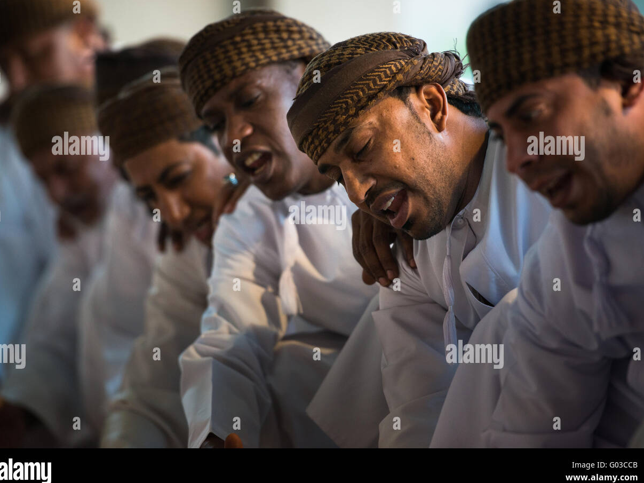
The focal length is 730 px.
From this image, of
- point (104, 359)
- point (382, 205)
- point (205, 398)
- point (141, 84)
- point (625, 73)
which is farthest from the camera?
point (104, 359)

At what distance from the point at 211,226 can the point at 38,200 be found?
2.32 metres

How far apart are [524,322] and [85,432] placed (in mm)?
2552

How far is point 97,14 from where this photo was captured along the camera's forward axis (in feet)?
12.7

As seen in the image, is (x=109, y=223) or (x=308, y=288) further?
(x=109, y=223)

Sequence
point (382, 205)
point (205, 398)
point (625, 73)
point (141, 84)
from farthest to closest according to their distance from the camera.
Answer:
1. point (141, 84)
2. point (205, 398)
3. point (382, 205)
4. point (625, 73)

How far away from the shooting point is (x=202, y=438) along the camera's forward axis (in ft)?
5.63

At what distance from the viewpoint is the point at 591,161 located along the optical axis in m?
1.12

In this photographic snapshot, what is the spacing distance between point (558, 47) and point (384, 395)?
0.90 m

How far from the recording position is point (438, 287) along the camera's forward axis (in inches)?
62.0

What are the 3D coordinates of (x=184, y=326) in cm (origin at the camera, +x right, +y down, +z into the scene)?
(-45, 28, 239)

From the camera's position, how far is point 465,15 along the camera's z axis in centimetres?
242

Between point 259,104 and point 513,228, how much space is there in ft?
2.29

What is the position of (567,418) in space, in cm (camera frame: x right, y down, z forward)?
(43, 31, 129)

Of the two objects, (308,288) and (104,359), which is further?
(104,359)

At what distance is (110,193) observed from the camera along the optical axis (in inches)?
139

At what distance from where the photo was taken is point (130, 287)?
2.98 m

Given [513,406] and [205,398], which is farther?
[205,398]

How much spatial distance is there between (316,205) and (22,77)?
267 cm

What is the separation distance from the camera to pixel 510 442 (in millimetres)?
1308

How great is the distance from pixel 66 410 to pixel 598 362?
2.56 meters

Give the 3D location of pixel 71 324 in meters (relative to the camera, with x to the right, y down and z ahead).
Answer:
(-1.20, 0.40, 3.49)

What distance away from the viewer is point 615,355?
1.26 meters
